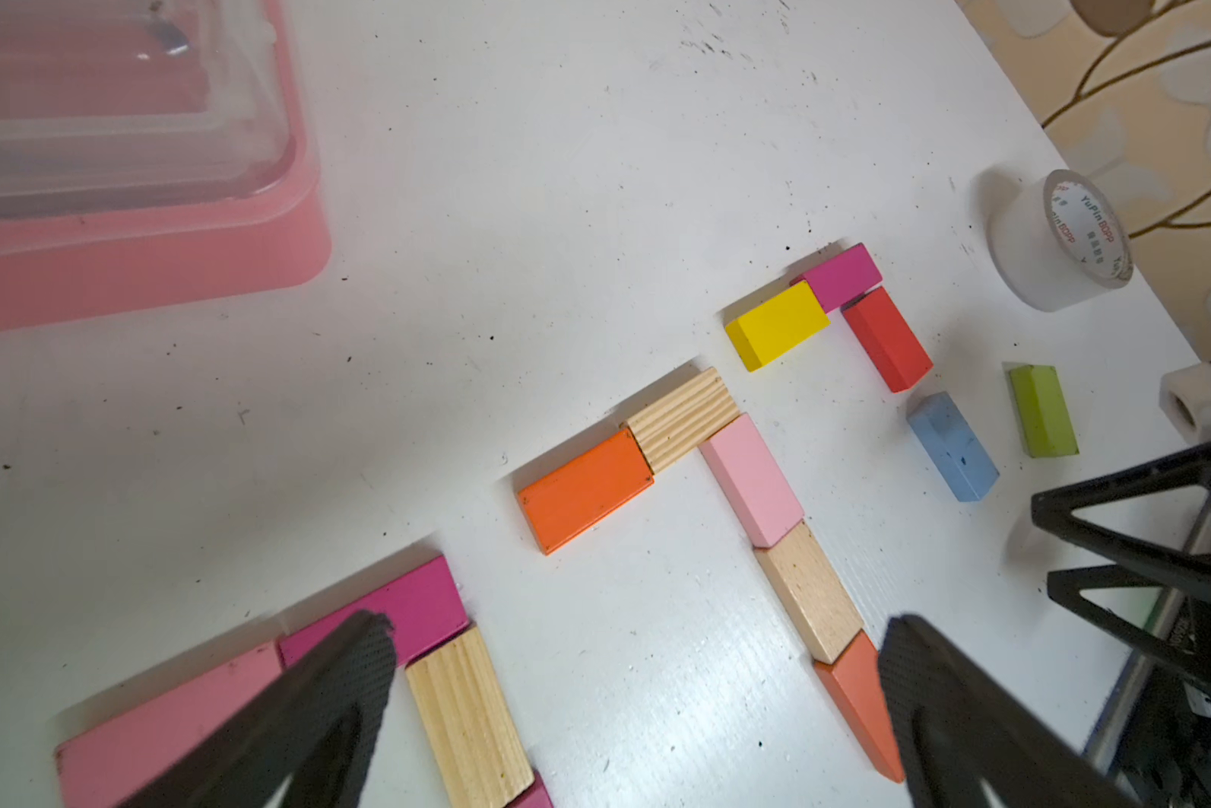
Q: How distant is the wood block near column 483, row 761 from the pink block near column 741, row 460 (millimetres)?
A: About 162 mm.
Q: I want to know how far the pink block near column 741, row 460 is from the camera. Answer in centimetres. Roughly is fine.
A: About 27 cm.
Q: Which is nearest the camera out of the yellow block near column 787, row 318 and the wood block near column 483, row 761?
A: The wood block.
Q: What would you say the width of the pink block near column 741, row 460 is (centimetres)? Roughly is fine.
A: About 3 cm.
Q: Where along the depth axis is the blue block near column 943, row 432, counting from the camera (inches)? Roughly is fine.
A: About 13 in.
